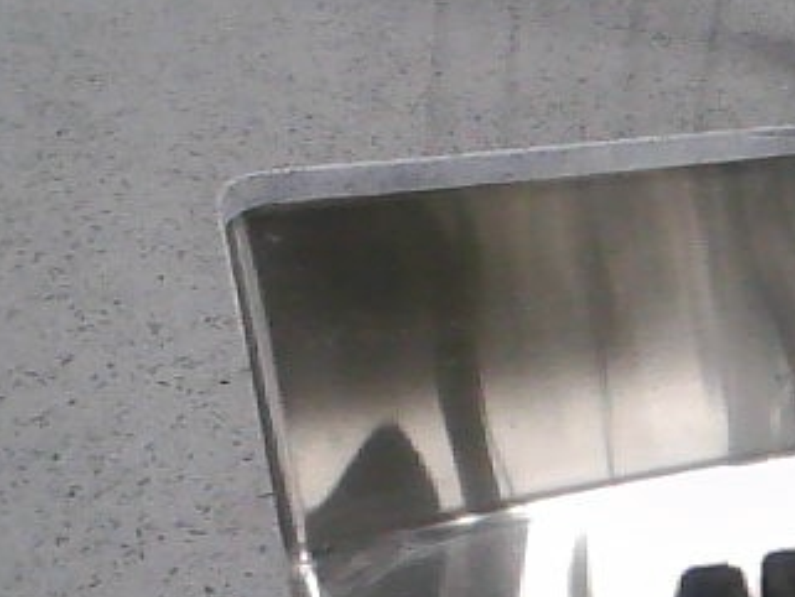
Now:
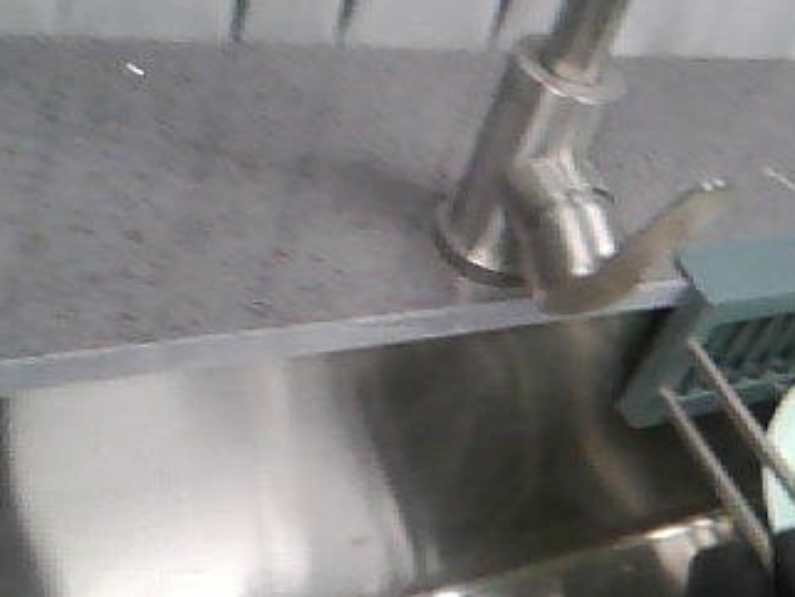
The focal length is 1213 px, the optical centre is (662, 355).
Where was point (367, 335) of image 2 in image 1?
[765, 144]
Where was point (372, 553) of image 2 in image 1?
[792, 392]
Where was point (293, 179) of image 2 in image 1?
[697, 44]
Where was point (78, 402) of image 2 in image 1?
[549, 195]
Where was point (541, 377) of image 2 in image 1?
out of view
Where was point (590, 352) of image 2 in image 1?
out of view
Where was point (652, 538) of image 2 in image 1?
out of view
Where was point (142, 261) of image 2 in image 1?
[588, 95]
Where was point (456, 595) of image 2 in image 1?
out of view
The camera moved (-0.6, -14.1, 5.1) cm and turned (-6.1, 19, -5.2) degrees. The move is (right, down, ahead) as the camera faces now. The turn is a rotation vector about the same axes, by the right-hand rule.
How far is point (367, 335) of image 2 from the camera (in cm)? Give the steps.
Match in image 1: (765, 144)
Lens distortion: small
With the camera's turn undone = (765, 144) rotated by (6.1, -19, 5.2) degrees = (380, -8)
Parallax in y = -8 - 335 = -343 px
Pixels from centre = -8 - 355 = -363 px
Depth = (focal length * move down - pixels from centre * move ahead) / parallax = (1213 * (-14.1) - (-363) * 5.1) / (-343) = (-17103.3 - (-1851.3)) / (-343) = -15252 / (-343) = 44.5 cm
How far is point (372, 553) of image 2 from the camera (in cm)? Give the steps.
Match in image 1: (792, 392)
Lens distortion: small
With the camera's turn undone = (792, 392) rotated by (6.1, -19, 5.2) degrees = (387, 254)
Parallax in y = 254 - 553 = -299 px
Pixels from centre = 254 - 355 = -101 px
Depth = (focal length * move down - pixels from centre * move ahead) / parallax = (1213 * (-14.1) - (-101) * 5.1) / (-299) = (-17103.3 - (-515.1)) / (-299) = -16588.2 / (-299) = 55.5 cm
